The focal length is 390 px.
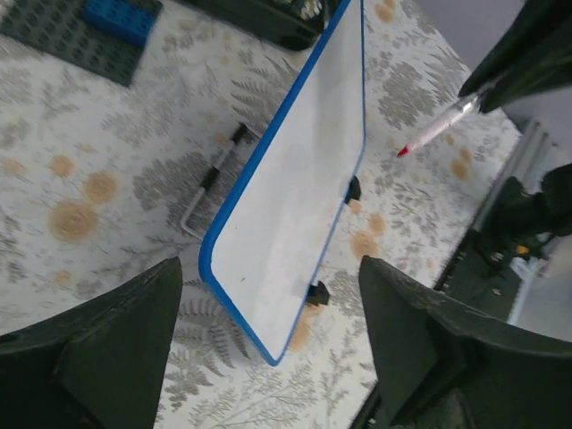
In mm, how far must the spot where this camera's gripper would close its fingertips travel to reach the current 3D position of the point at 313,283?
270

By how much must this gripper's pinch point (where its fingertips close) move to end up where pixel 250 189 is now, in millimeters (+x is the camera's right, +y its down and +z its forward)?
(-15, -35, 76)

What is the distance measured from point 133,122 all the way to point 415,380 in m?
0.390

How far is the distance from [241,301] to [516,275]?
20.77 inches

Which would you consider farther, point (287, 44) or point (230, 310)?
point (287, 44)

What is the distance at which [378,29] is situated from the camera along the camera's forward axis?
0.657 metres

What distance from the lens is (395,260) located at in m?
0.503

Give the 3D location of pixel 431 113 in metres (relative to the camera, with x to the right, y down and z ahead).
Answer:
(0.243, -0.169, 0.647)

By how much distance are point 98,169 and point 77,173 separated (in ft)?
0.064

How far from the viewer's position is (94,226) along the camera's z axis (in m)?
0.346

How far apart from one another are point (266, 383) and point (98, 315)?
32.4 centimetres

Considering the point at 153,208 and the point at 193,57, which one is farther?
the point at 193,57

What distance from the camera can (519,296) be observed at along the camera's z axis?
23.41 inches

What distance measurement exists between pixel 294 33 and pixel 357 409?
46.1 cm

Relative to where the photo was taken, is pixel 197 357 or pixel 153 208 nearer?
pixel 197 357

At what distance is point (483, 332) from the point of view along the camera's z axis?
0.077 meters

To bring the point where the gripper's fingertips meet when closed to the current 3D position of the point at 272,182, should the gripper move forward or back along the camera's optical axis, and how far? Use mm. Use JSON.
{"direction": "forward", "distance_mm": 105}

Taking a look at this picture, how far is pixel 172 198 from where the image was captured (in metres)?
0.390

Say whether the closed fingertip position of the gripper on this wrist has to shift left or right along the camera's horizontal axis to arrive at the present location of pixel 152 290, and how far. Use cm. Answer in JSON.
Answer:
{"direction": "left", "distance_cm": 3.1}

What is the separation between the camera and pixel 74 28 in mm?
389

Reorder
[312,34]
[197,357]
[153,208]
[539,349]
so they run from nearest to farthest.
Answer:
1. [539,349]
2. [197,357]
3. [153,208]
4. [312,34]

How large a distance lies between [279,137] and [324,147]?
110 millimetres

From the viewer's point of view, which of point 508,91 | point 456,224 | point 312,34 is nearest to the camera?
point 508,91

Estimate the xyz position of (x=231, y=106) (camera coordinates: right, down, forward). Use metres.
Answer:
(-0.066, -0.129, 0.461)

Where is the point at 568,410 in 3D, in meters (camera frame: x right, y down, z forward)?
(0.032, 0.022, 0.044)

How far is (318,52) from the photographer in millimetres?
283

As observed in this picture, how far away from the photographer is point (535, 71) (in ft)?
0.701
